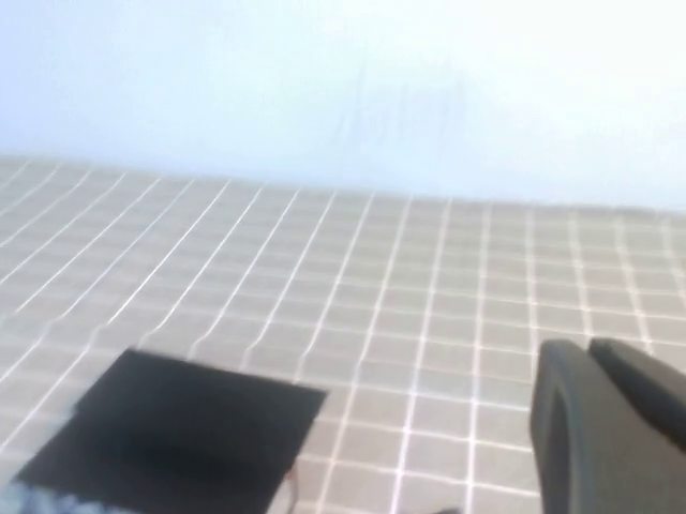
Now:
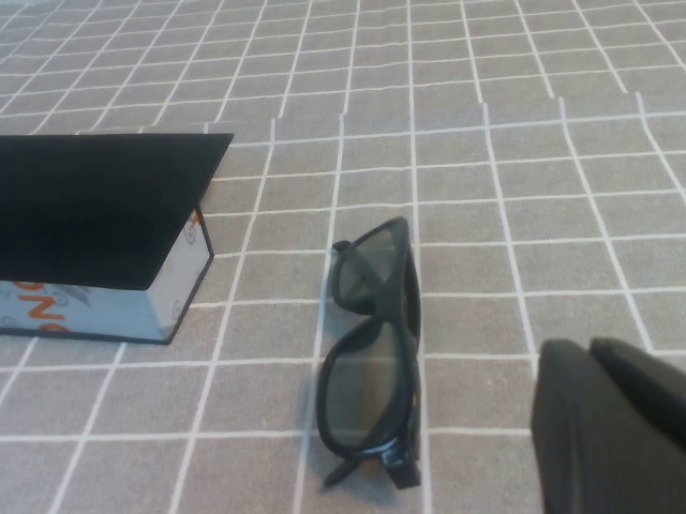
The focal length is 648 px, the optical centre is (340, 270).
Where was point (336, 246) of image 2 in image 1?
[398, 513]
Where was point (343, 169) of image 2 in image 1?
[412, 429]
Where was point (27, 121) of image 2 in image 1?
[151, 314]
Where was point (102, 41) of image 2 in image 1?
[219, 236]
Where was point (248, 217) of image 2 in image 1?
[327, 465]
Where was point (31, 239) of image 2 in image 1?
[159, 475]
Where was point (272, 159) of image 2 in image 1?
[352, 403]
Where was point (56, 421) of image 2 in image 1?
out of view
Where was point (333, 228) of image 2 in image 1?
[398, 494]
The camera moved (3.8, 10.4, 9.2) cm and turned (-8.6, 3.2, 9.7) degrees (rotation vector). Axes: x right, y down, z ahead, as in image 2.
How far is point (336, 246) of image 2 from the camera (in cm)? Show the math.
Same point in image 1: (398, 513)
Lens distortion: small
Corrected for the turn = (398, 513) rotated by (8.6, -3.2, -9.7) degrees = (390, 397)
Parallax in y = 397 − 246 = 151 px
Pixels from centre = 397 − 270 = 127 px
Depth = (focal length × move down − pixels from centre × move ahead) ÷ parallax = (648 × 10.4 − 127 × 9.2) ÷ 151 = (6739.2 − 1168.4) ÷ 151 = 5570.8 ÷ 151 = 36.9 cm
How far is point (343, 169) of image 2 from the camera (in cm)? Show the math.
Same point in image 1: (412, 429)
Lens distortion: small
Corrected for the turn = (412, 429) rotated by (8.6, -3.2, -9.7) degrees = (391, 318)
Parallax in y = 318 − 169 = 149 px
Pixels from centre = 318 − 270 = 48 px
Depth = (focal length × move down − pixels from centre × move ahead) ÷ parallax = (648 × 10.4 − 48 × 9.2) ÷ 149 = (6739.2 − 441.6) ÷ 149 = 6297.6 ÷ 149 = 42.3 cm
